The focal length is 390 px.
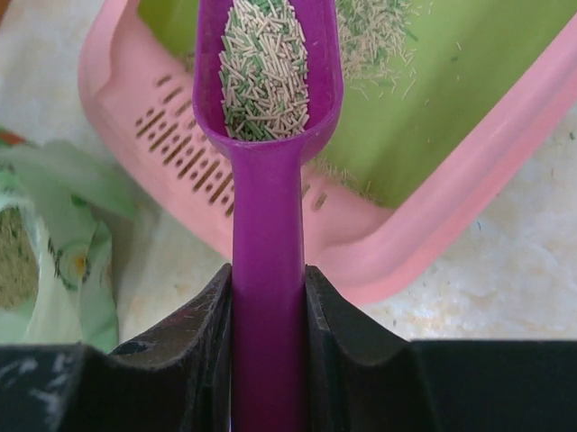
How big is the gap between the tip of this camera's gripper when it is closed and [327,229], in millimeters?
87

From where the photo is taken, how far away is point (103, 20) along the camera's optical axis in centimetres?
25.0

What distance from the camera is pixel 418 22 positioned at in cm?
31.4

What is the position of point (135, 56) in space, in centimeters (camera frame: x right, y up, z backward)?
(-10.0, 10.5, -25.4)

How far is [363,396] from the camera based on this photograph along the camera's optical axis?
0.161 ft

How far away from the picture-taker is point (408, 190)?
311 millimetres

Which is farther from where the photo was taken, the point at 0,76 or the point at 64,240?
the point at 0,76

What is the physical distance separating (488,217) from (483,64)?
0.392 feet

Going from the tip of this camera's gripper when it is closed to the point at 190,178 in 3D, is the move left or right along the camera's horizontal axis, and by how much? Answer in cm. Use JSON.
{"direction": "left", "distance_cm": 5.6}

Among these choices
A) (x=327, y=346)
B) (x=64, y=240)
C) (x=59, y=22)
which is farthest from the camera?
(x=59, y=22)

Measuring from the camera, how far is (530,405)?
31mm

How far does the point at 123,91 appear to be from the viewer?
9.89 inches

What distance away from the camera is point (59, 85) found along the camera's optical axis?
0.381 m

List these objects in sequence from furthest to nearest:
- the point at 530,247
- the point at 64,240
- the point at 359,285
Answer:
1. the point at 530,247
2. the point at 64,240
3. the point at 359,285

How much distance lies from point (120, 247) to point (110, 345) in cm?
8.7

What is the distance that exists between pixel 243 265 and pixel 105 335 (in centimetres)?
27.9

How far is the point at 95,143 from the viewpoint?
370mm

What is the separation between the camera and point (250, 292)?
0.118m

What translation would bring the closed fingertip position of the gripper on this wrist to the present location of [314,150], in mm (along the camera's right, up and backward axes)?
(15, 46, 3)

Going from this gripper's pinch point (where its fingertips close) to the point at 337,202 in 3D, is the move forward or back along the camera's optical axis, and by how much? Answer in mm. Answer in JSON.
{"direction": "forward", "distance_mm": 88}

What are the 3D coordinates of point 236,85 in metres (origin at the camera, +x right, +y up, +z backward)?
(-0.023, 0.057, -0.170)

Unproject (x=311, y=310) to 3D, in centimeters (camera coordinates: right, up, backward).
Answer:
(0.6, -2.5, -10.4)

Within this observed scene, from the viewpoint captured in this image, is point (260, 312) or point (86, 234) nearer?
point (260, 312)

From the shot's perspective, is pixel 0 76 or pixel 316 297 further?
pixel 0 76

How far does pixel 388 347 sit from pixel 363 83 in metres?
0.285

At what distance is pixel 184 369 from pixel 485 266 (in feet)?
0.974

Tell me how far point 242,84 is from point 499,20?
0.811 feet
